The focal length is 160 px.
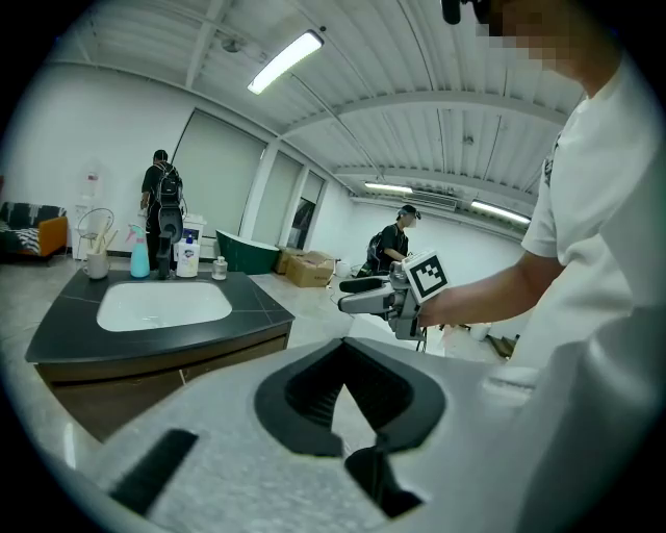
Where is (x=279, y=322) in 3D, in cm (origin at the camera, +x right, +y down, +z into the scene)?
(-20.1, 20.4, 52.2)

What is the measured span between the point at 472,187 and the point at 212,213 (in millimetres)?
4826

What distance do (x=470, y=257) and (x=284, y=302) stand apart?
431.6 cm

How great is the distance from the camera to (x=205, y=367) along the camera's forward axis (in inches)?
12.30

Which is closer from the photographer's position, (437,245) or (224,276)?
(224,276)

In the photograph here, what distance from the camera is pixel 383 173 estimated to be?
123.39 inches

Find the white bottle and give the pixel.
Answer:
(188, 255)

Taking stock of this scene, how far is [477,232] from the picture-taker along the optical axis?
3.150m

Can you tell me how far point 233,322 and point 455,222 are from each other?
4.767 metres

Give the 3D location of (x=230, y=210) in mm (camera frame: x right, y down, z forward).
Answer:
(-2120, -1090, 2725)

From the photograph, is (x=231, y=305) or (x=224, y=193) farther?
(x=224, y=193)

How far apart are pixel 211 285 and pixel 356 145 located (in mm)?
3314

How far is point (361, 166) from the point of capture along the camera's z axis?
11.229 feet

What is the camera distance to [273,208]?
11.069 feet

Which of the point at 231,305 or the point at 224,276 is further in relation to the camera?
the point at 224,276

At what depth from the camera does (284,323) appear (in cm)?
53.8

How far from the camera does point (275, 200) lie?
131.18 inches

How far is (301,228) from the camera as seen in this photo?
4210 mm
